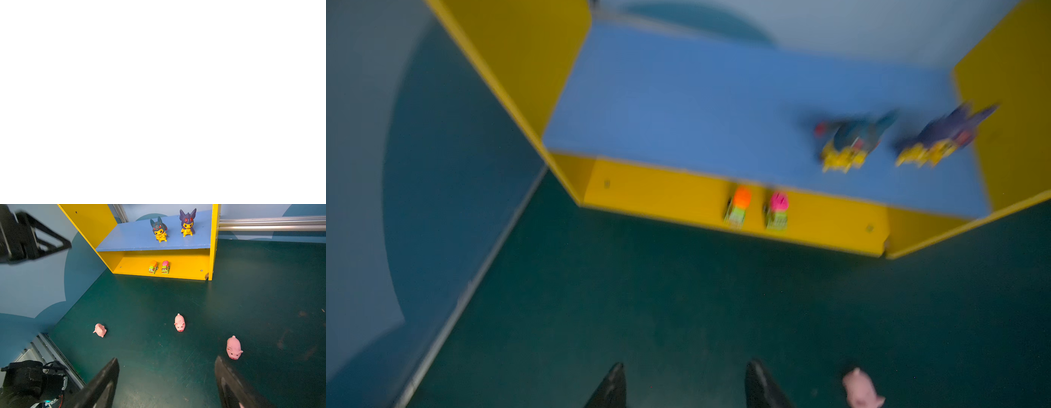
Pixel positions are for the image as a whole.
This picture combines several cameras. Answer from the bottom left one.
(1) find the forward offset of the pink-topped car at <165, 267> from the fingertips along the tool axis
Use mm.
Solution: 439
